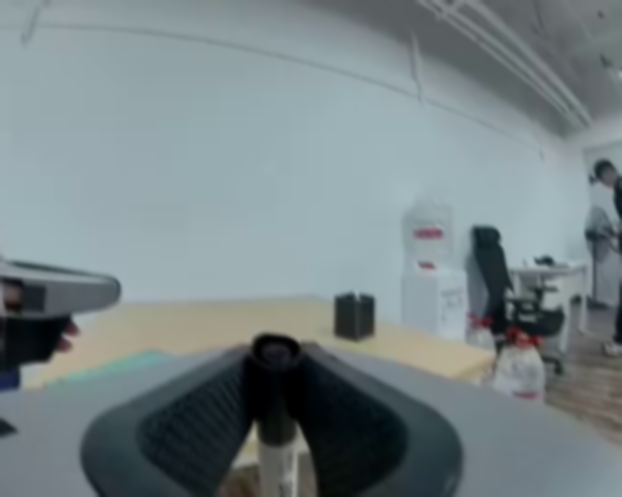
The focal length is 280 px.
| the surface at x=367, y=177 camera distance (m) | 1.67 |
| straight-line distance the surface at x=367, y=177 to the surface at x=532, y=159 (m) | 2.64 |
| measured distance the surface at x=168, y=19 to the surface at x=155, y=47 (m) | 0.21 |
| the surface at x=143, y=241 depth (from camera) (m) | 1.12 |
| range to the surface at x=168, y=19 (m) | 1.08 |
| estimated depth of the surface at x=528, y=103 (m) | 2.94 |
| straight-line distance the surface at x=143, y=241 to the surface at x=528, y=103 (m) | 4.44 |
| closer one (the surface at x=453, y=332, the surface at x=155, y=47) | surface at x=155, y=47 |
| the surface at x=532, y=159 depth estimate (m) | 2.84 |
